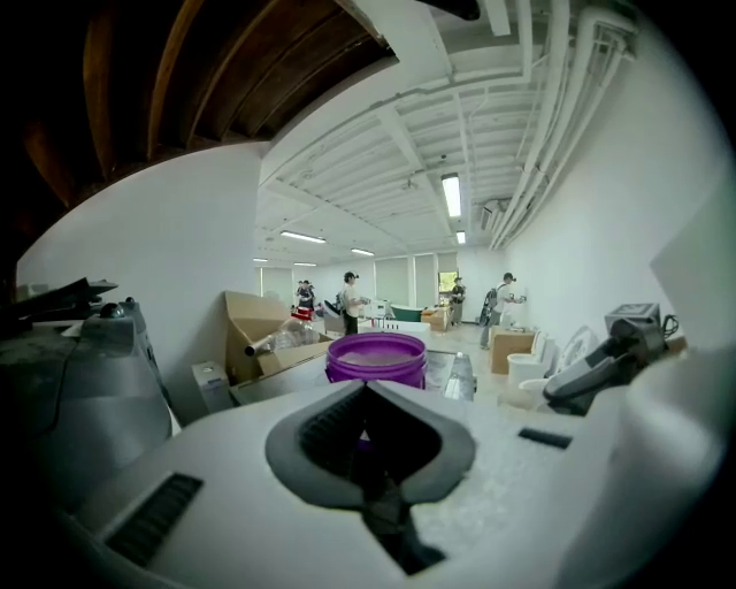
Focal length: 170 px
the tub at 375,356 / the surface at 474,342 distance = 4.10 metres.
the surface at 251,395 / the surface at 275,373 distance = 0.13 metres.
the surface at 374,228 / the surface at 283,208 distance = 2.10 metres.
